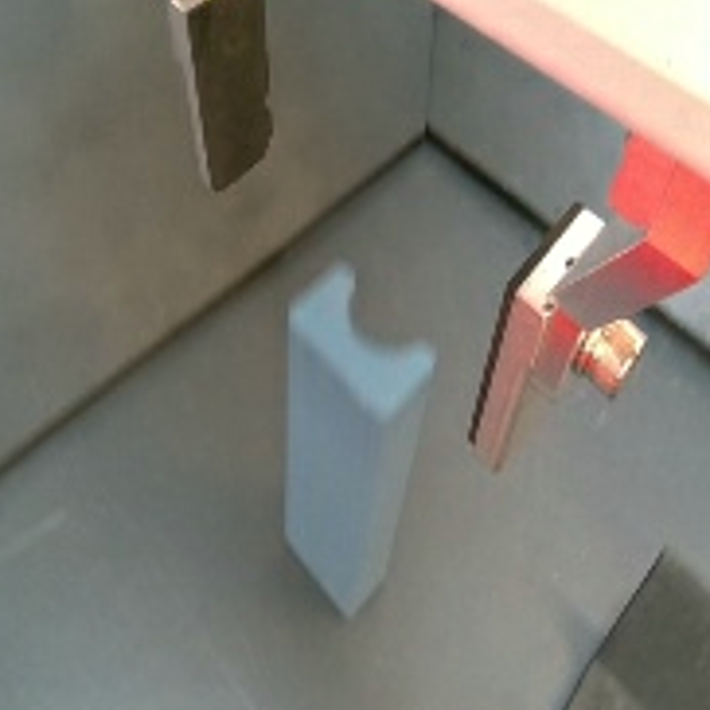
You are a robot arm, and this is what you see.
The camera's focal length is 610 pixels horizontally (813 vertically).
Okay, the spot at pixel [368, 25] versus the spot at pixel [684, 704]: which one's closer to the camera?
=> That's the spot at pixel [684, 704].
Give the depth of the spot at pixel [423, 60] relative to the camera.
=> Maybe 0.383 m.
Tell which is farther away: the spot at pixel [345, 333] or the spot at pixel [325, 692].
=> The spot at pixel [325, 692] lies farther out.
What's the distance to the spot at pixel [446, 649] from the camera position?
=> 0.234 m.
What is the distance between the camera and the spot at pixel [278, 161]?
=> The camera is 0.322 m from the spot at pixel [278, 161].
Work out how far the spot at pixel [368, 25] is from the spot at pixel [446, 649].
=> Estimated: 0.260 m.
